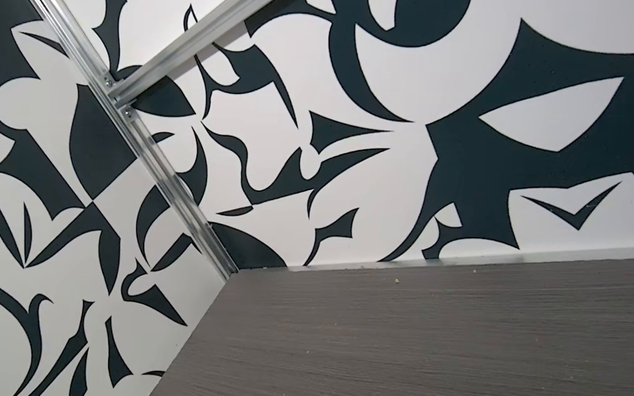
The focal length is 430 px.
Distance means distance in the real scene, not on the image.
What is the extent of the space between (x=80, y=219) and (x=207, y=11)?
387 millimetres

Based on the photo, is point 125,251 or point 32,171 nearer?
point 32,171

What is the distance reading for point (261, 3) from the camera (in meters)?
0.532

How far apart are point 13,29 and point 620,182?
0.838m

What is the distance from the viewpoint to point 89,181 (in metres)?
0.705

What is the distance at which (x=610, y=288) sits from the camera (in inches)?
20.14

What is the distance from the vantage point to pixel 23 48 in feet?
2.118

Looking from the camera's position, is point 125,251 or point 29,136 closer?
point 29,136

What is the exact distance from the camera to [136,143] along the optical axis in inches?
30.96

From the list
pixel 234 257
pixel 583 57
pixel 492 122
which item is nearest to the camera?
pixel 583 57

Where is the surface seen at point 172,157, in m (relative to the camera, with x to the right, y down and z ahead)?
(-0.283, -0.074, 0.806)

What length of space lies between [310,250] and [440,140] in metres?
0.299

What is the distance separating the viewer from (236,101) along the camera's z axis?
2.200 ft

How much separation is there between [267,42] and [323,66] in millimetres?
83

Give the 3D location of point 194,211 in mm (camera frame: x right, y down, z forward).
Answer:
(-256, 26, 858)

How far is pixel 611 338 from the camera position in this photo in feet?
1.533

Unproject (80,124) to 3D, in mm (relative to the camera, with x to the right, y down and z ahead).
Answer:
(-423, -126, 709)

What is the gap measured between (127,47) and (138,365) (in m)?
0.531

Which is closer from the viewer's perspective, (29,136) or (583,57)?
(583,57)

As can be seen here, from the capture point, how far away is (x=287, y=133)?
668mm

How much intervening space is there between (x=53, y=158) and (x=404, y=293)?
588 millimetres

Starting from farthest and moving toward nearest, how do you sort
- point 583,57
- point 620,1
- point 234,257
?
point 234,257 → point 583,57 → point 620,1

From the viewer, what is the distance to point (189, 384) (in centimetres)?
65.2
